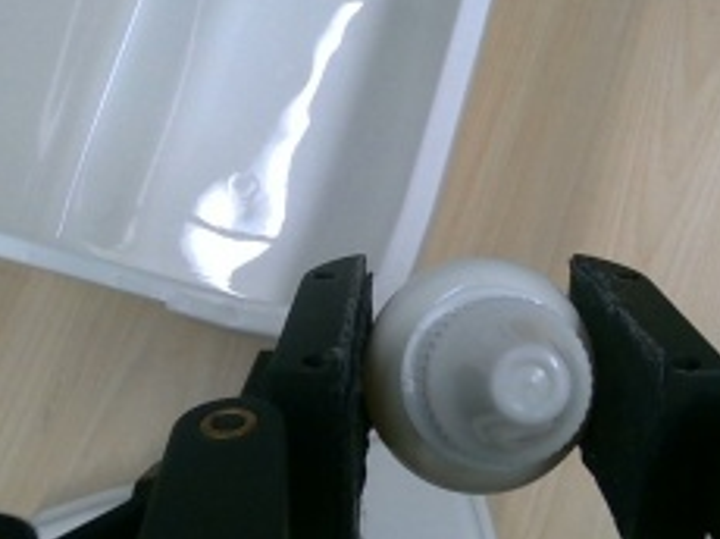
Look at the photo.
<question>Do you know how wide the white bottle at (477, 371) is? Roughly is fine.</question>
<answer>3 centimeters.</answer>
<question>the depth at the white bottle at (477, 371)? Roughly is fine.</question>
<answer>8 centimeters.</answer>
